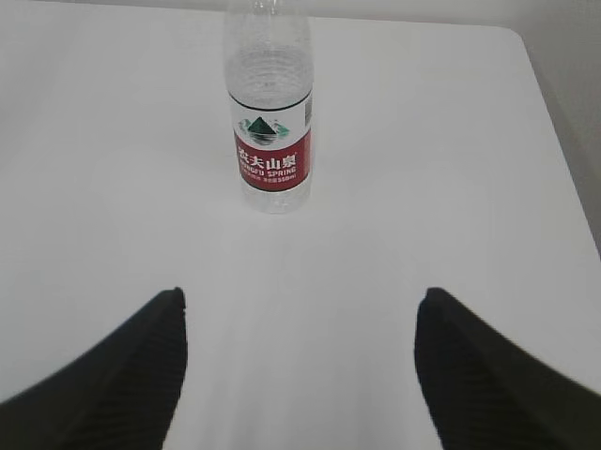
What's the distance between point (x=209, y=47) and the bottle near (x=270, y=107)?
0.298 metres
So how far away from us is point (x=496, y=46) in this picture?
0.581 metres
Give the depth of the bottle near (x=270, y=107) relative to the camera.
0.319 metres
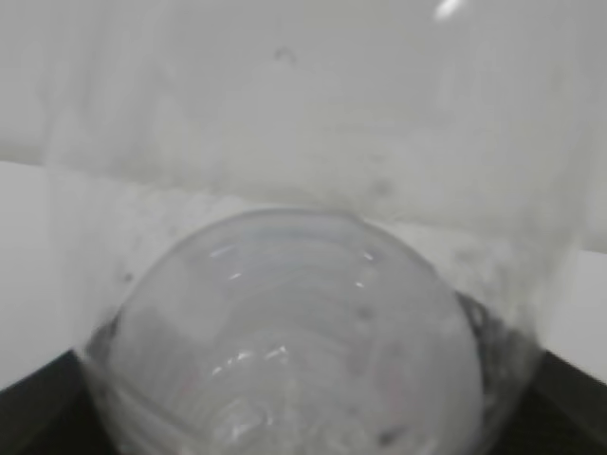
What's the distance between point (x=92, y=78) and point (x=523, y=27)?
0.242 metres
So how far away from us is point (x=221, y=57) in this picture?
0.264 metres
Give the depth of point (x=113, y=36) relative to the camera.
0.266 metres
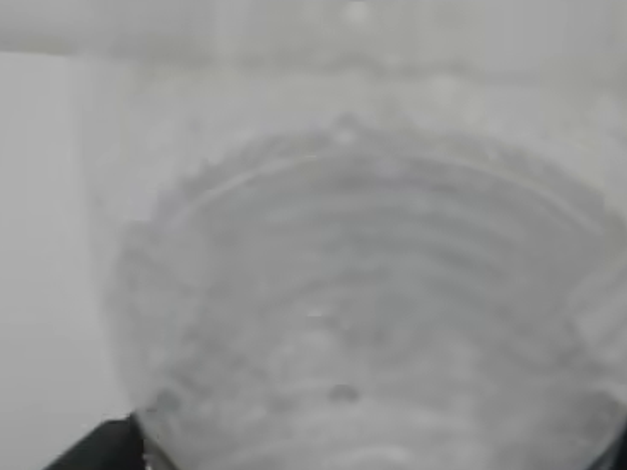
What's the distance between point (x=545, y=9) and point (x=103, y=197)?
0.224 metres
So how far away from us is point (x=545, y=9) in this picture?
0.402 metres
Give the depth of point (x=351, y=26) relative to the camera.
0.423 metres
